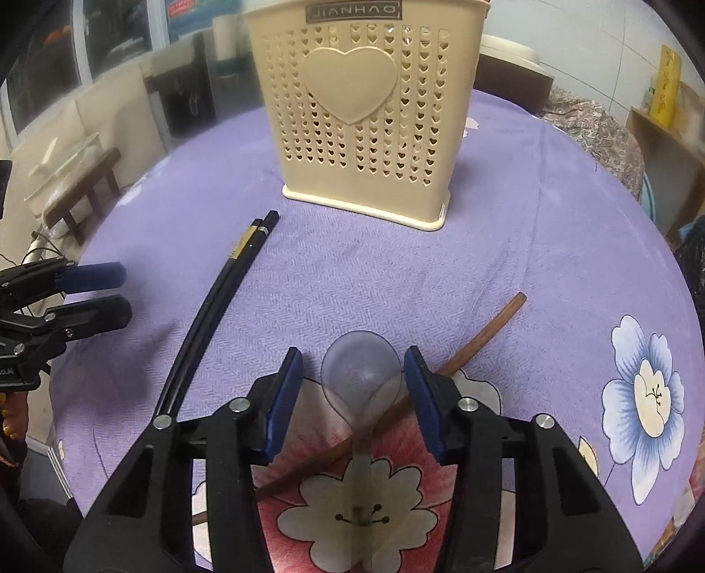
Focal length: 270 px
**Question:** distance from camera to the point at 303,412, in inches? Answer in JSON.
**Answer:** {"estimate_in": 4.4}

**Question:** What's the depth to the point at 562,181, in inches? Answer in JSON.
**Answer:** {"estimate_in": 9.3}

**Question:** Camera distance of the point at 350,386, in inches? Answer in JSON.
**Answer:** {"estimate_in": 4.7}

**Question:** Compute the depth of the point at 248,78 in camera coordinates. Report lengths in inches. Answer in JSON.
**Answer:** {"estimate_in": 27.9}

**Question:** does the point at 265,207 sit further than 10 inches away from the lens
Answer in JSON.
**Answer:** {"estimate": false}

**Question:** is the point at 239,369 more distant from the lens than the point at 217,426
Answer in JSON.
**Answer:** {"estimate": true}

